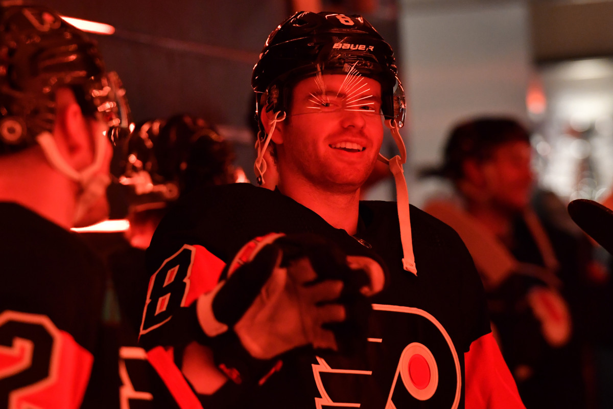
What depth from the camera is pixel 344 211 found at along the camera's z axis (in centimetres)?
333

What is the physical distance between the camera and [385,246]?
3.24 meters

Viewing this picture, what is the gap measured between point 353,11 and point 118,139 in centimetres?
687

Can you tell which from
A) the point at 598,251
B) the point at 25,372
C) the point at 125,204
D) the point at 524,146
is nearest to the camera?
the point at 25,372

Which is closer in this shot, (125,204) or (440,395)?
(440,395)

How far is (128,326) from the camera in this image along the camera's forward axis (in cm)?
267

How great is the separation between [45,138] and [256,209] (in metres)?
0.90

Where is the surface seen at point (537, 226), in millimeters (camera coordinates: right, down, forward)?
(1130, 109, 6969)

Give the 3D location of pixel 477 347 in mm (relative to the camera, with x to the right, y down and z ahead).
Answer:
(396, 331, 3289)

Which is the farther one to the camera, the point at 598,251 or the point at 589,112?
the point at 589,112

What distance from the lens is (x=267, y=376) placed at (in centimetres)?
232

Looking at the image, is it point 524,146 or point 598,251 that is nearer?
point 524,146

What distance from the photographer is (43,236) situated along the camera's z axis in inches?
83.9

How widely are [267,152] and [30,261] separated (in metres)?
1.49

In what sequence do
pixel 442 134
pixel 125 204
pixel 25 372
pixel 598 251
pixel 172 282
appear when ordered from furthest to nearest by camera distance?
pixel 442 134 > pixel 598 251 > pixel 125 204 > pixel 172 282 > pixel 25 372

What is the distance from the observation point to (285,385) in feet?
8.95

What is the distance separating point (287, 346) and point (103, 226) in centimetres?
170

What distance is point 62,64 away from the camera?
2281mm

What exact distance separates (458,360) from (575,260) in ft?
13.0

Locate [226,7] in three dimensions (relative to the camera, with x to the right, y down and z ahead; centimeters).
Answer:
(-35, -86, 620)

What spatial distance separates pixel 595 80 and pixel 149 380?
13045 millimetres

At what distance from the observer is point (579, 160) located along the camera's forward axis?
46.6ft

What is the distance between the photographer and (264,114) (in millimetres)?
3492
